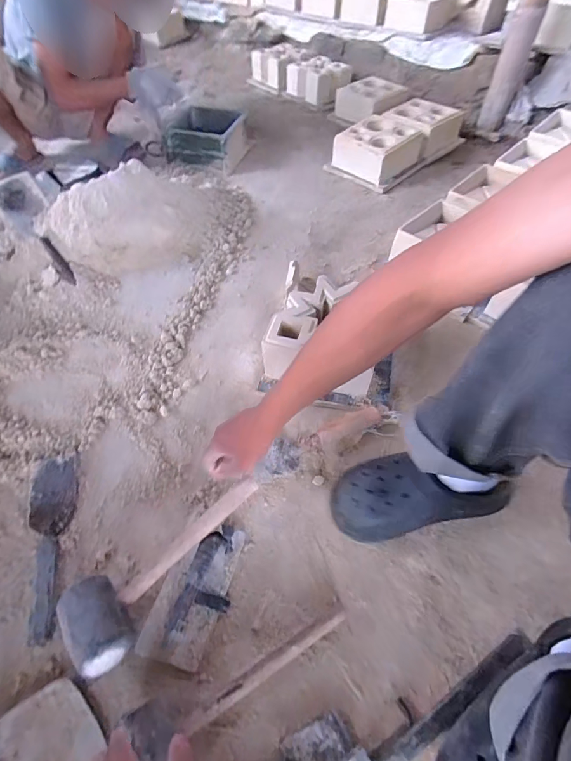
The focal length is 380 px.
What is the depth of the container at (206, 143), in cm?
129.3
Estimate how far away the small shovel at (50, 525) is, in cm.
55.7
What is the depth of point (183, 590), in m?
0.476
